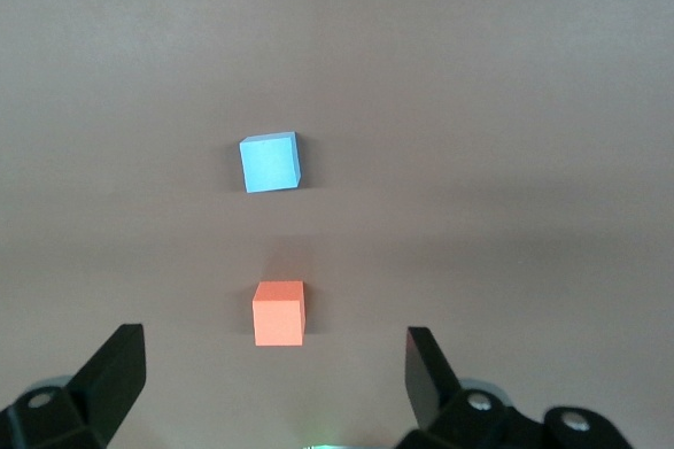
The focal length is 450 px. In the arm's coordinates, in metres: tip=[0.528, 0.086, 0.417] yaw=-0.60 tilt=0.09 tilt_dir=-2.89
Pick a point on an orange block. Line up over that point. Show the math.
Orange block: pixel (279, 311)
Where the gripper would land: (316, 162)
Offset right in the image ≈ -0.047 m
Offset up in the image ≈ -0.183 m
Image right, in the arm's axes = (cos(yaw), sin(yaw)) = (cos(-0.60), sin(-0.60)) = (0.825, -0.565)
Image up, in the arm's axes = (-sin(yaw), cos(yaw)) = (0.565, 0.825)
Move = offset right · image right + offset up · image up = -0.047 · (0.825, -0.565) + (-0.183) · (0.565, 0.825) = (-0.142, -0.124) m
Target = tip + move = (0.528, 0.086) + (-0.142, -0.124) = (0.386, -0.038) m
Length of the move = √((-0.142)² + (-0.124)²) = 0.189 m
Lined up to begin with (within 0.02 m)? 0.189 ≥ 0.02, so no
